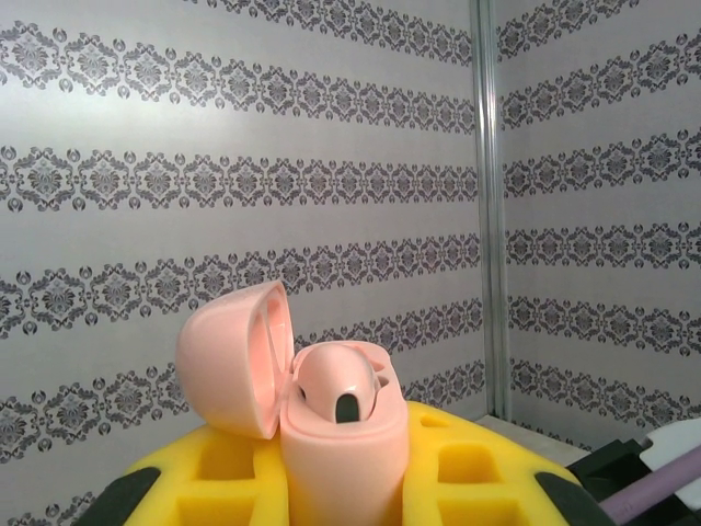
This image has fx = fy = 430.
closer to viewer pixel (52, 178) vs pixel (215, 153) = Pixel (52, 178).
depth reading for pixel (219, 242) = 23.3 in.
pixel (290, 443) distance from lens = 2.4 in.
